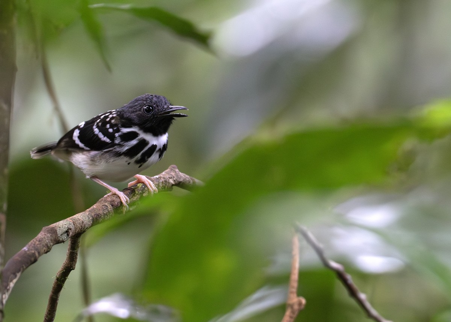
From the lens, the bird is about forty centimetres away.
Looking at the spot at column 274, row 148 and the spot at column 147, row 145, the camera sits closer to the spot at column 274, row 148.
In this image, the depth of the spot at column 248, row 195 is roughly twenty-eight centimetres.
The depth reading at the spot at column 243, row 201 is twenty-eight centimetres.
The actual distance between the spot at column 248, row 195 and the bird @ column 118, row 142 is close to fourteen centimetres.
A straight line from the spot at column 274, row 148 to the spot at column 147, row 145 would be fourteen centimetres long.
